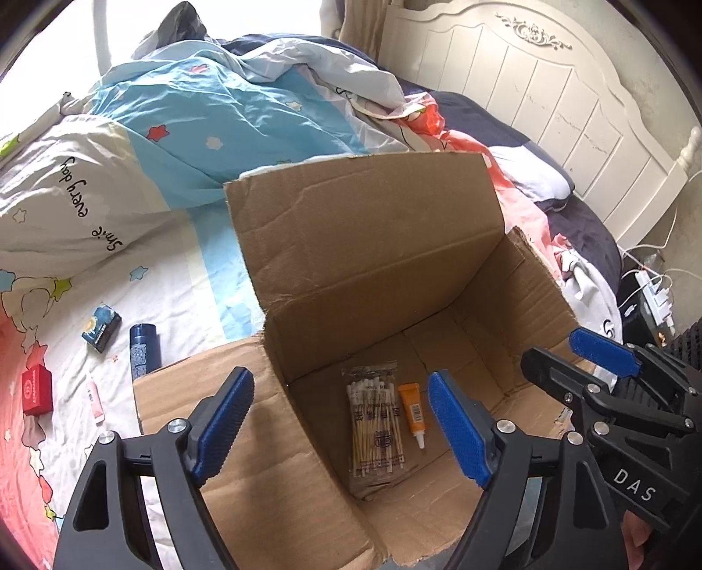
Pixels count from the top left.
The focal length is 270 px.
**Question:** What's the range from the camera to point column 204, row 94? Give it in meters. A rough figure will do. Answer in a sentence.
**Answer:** Point column 204, row 94 appears at a camera distance of 0.28 meters.

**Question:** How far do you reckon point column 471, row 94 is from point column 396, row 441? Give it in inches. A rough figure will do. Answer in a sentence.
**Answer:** From point column 471, row 94 to point column 396, row 441 it is 50 inches.

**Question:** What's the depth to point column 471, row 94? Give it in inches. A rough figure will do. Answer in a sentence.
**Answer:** Point column 471, row 94 appears at a camera distance of 31 inches.

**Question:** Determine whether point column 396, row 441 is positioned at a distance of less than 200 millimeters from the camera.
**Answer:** no

